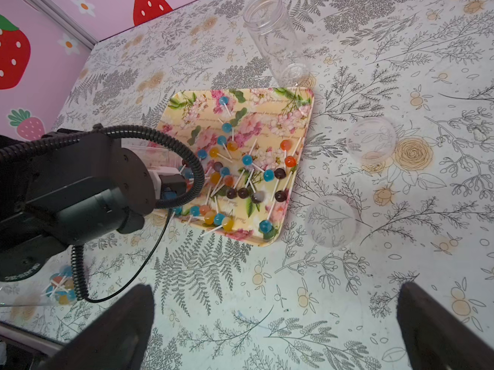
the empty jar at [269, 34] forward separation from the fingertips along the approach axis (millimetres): 283
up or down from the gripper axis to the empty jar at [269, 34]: up
